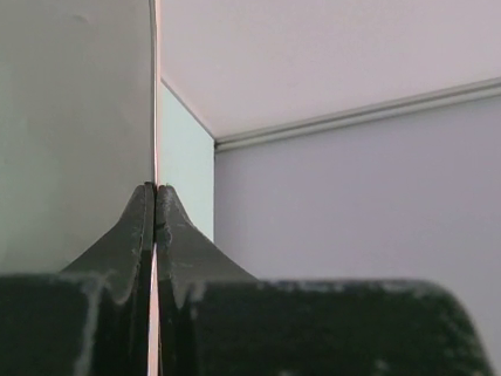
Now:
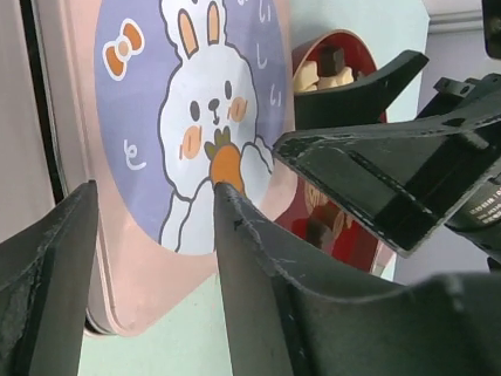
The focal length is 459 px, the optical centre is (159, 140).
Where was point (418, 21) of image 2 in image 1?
[200, 142]
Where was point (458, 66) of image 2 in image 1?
[240, 173]
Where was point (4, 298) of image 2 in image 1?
on the gripper
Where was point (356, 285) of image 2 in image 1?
on the gripper
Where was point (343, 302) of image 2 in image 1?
on the gripper
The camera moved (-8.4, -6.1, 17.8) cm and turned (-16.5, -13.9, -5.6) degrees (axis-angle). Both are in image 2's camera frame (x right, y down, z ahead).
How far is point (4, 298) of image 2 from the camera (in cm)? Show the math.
Same point in image 1: it moves with the camera, so can't triangulate
Estimated depth ≈ 6.4 cm
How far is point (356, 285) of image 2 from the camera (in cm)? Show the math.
Same point in image 1: it moves with the camera, so can't triangulate
Estimated depth ≈ 6.8 cm
